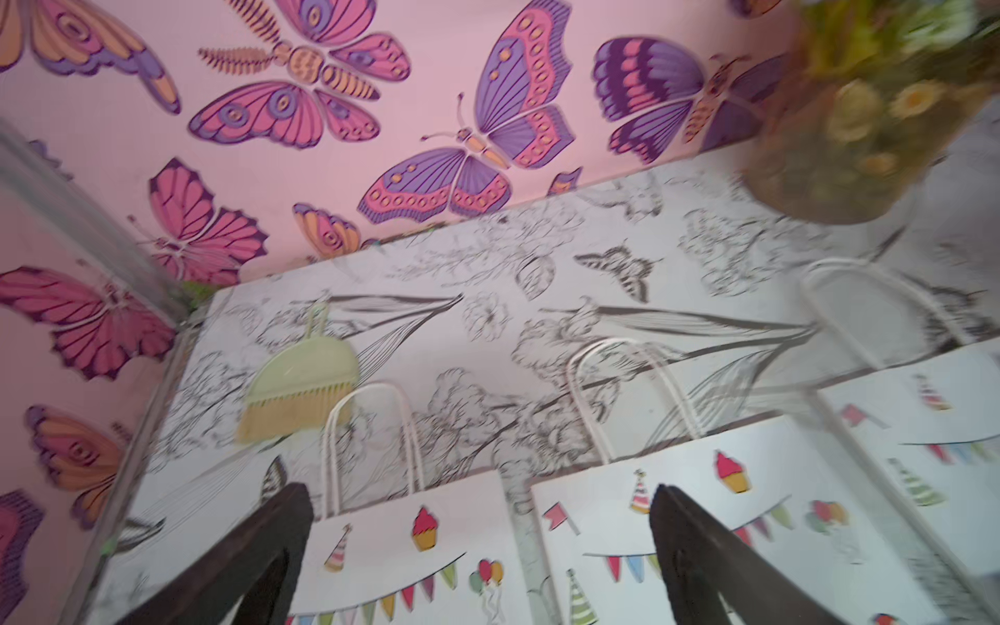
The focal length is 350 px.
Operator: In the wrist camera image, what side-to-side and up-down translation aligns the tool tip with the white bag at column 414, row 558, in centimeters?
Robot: 5.0 to the left, 17.8 down
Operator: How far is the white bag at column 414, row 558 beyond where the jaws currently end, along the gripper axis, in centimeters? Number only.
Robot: 8.7
